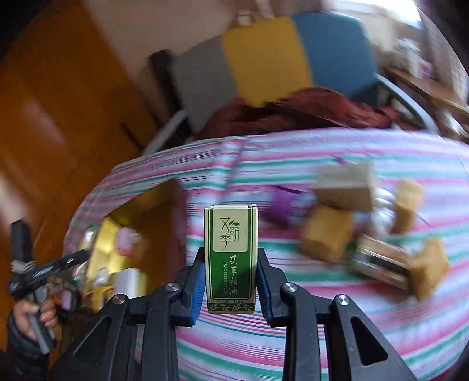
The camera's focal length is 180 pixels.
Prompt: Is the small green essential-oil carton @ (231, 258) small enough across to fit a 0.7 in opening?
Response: no

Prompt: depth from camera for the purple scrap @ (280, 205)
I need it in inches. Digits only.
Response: 10.3

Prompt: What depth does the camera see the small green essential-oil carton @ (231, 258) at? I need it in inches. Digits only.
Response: 4.0

